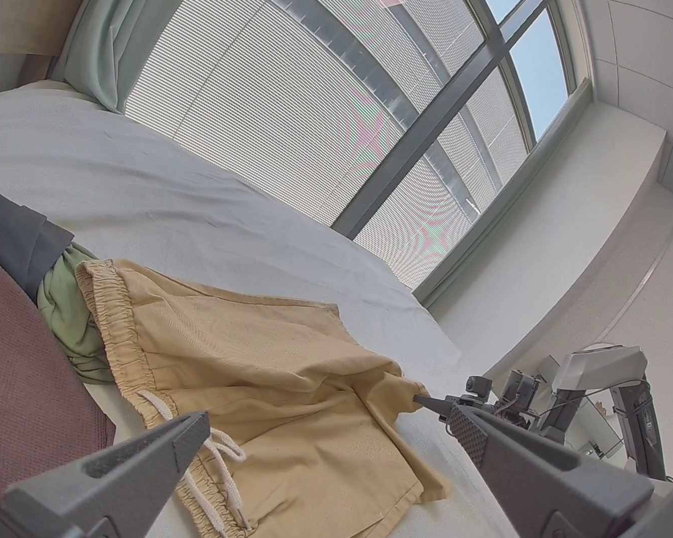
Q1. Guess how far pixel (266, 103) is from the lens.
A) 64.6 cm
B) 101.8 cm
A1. B)

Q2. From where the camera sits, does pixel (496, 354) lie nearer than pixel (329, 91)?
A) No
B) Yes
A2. A)

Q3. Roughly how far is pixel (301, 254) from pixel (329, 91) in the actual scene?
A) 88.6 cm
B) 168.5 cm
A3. A)

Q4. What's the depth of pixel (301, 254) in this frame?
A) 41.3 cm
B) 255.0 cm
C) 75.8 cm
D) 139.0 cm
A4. C)

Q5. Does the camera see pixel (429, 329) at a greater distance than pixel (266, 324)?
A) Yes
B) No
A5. A)

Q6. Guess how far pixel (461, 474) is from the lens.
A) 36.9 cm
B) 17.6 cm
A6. A)

